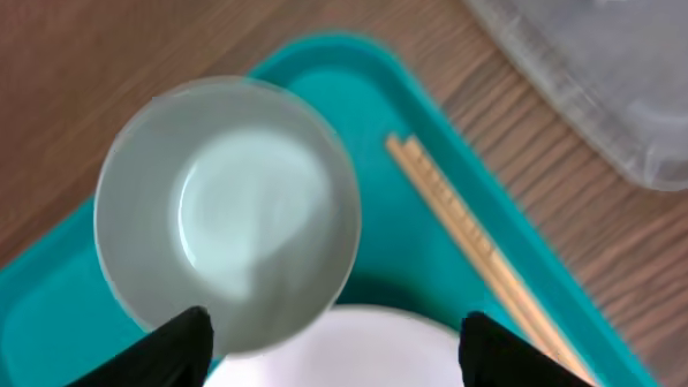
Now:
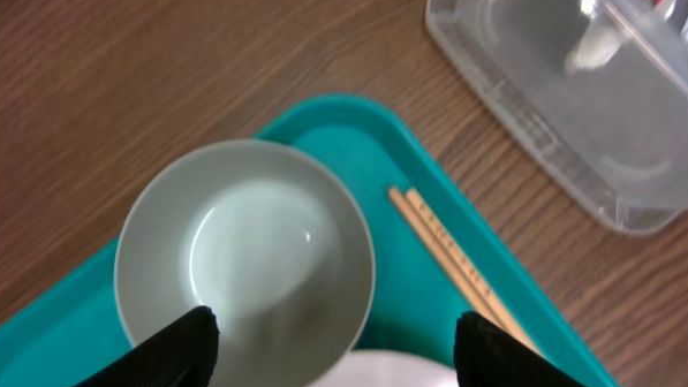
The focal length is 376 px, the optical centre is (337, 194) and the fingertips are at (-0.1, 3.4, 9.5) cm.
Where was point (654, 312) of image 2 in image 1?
[682, 277]
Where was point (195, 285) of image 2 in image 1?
[185, 238]
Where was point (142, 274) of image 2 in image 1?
[126, 225]
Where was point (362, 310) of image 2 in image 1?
[347, 264]
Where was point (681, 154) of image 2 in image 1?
out of view
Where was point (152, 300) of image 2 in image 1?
[141, 255]
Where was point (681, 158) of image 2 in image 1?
out of view
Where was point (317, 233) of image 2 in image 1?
[309, 187]
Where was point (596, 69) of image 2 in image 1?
[630, 0]
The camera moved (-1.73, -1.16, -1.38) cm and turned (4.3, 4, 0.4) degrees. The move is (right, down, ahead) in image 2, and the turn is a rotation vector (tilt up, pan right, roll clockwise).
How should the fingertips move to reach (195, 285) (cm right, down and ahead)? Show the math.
Match in image 1: (185, 238)
Lens distortion: small
Without the rotation = (185, 238) rotated by (-4.3, -4, -0.4) degrees = (152, 270)
Parallax in x = 152 - 195 = -43 px
Pixels from centre = 152 - 337 = -185 px
Depth = (focal length * move right - pixels from centre * move ahead) / parallax = (376 * (-1.73) - (-185) * (-1.38)) / (-43) = (-650.48 - 255.3) / (-43) = -905.78 / (-43) = 21.1 cm
Right of the camera = (x - centre x) * depth / focal length = (195 - 337) * 21.1 / 376 = -8.0 cm
Down from the camera = (y - centre y) * depth / focal length = (285 - 194) * 21.1 / 376 = 5.1 cm
Offset = (right, down, depth) - fingertips = (-8.0, 5.1, 21.1) - (-0.1, 3.4, 9.5) = (-7.9, 1.7, 11.6) cm
Would the fingertips close on that exact spot? no
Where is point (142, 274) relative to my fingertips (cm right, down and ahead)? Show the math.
Match in image 1: (126, 225)
Lens distortion: small
Without the rotation = (126, 225) rotated by (-4.3, -4, -0.4) degrees = (88, 257)
Parallax in x = 88 - 142 = -54 px
Pixels from centre = 88 - 337 = -249 px
Depth = (focal length * move right - pixels from centre * move ahead) / parallax = (376 * (-1.73) - (-249) * (-1.38)) / (-54) = (-650.48 - 343.62) / (-54) = -994.1 / (-54) = 18.4 cm
Right of the camera = (x - centre x) * depth / focal length = (142 - 337) * 18.4 / 376 = -9.5 cm
Down from the camera = (y - centre y) * depth / focal length = (274 - 194) * 18.4 / 376 = 3.9 cm
Offset = (right, down, depth) - fingertips = (-9.5, 3.9, 18.4) - (-0.1, 3.4, 9.5) = (-9.4, 0.5, 8.9) cm
Would the fingertips close on that exact spot? no
